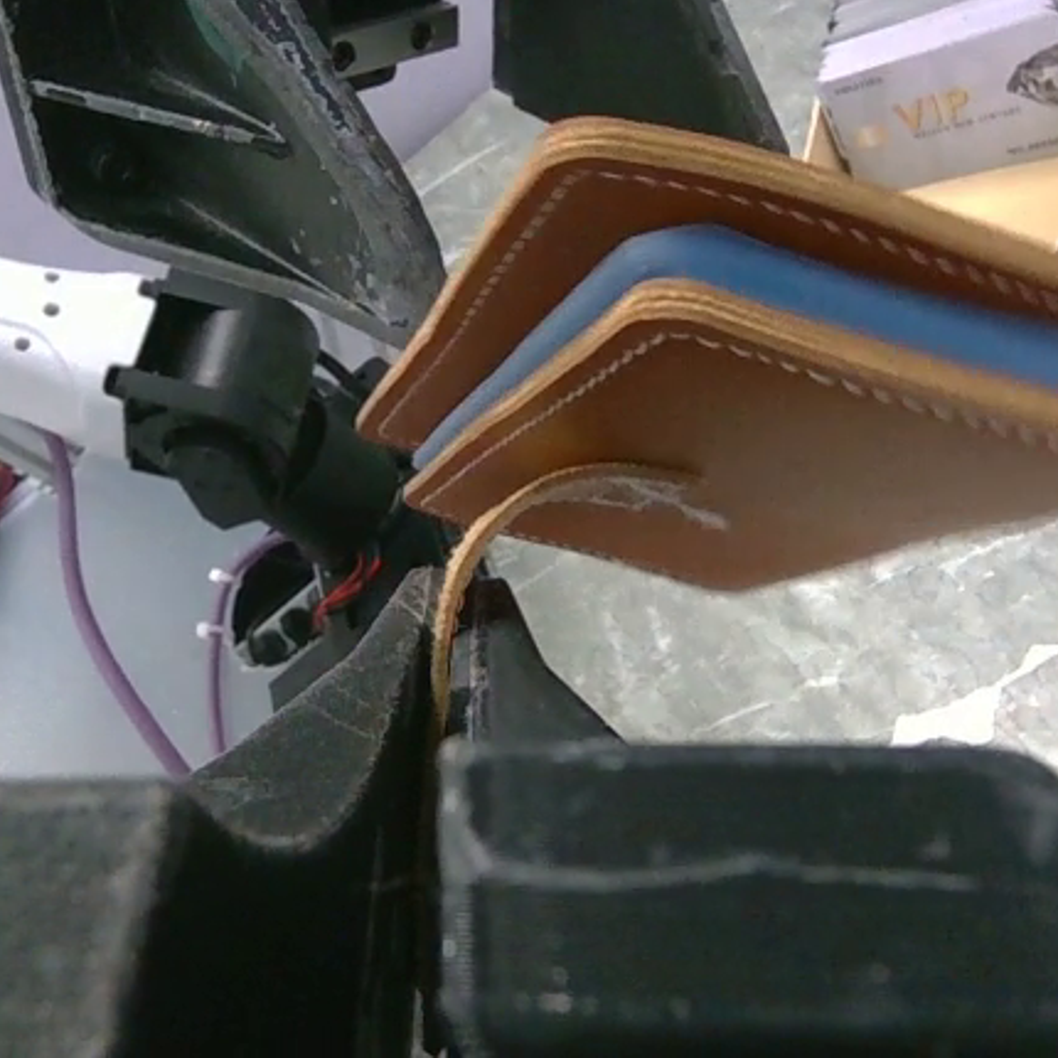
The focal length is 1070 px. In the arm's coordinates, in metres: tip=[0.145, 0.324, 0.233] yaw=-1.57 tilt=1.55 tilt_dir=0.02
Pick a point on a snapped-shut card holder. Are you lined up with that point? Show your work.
Snapped-shut card holder: pixel (808, 380)
Spot straight below the gripper: (951, 945)
Error right in the image ≈ 0.060 m (as if seen from straight overhead; perspective puts the point's pixel left of the landing spot)
Error up in the image ≈ -0.011 m (as if seen from straight overhead; perspective puts the point's pixel above the landing spot)
Image right, in the arm's axes = (cos(yaw), sin(yaw)) = (cos(-1.57), sin(-1.57)) = (0.001, -1.000)
Image up, in the arm's axes = (-sin(yaw), cos(yaw)) = (1.000, 0.001)
Move = error right × image right + error up × image up = 0.060 × (0.001, -1.000) + (-0.011) × (1.000, 0.001) = (-0.011, -0.060) m
Goal = tip + move = (0.145, 0.324) + (-0.011, -0.060) = (0.134, 0.264) m
Length of the move = √((-0.011)² + (-0.060)²) = 0.061 m
Lined up (within 0.02 m)? 0.061 ≥ 0.02, so no
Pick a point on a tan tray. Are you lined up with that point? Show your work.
Tan tray: pixel (1039, 198)
Spot straight below the gripper: (951, 945)
Error right in the image ≈ 0.098 m
Error up in the image ≈ 0.240 m
Image right, in the arm's axes = (cos(yaw), sin(yaw)) = (cos(-1.57), sin(-1.57)) = (0.001, -1.000)
Image up, in the arm's axes = (-sin(yaw), cos(yaw)) = (1.000, 0.001)
Move = error right × image right + error up × image up = 0.098 × (0.001, -1.000) + 0.240 × (1.000, 0.001) = (0.240, -0.098) m
Goal = tip + move = (0.145, 0.324) + (0.240, -0.098) = (0.385, 0.226) m
Length of the move = √(0.240² + (-0.098)²) = 0.259 m
Lined up (within 0.02 m)? 0.259 ≥ 0.02, so no
